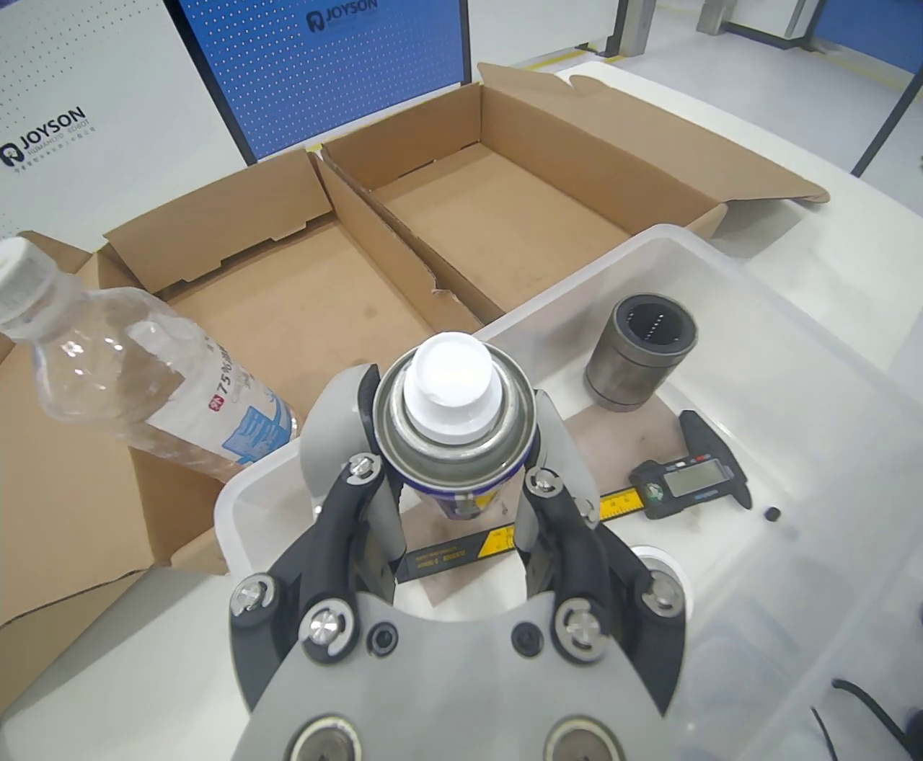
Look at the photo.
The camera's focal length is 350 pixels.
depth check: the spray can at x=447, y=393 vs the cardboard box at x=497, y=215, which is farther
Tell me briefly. The cardboard box.
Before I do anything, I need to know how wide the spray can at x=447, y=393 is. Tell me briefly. 5.0 cm wide.
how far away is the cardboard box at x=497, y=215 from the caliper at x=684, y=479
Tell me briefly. 31.0 cm
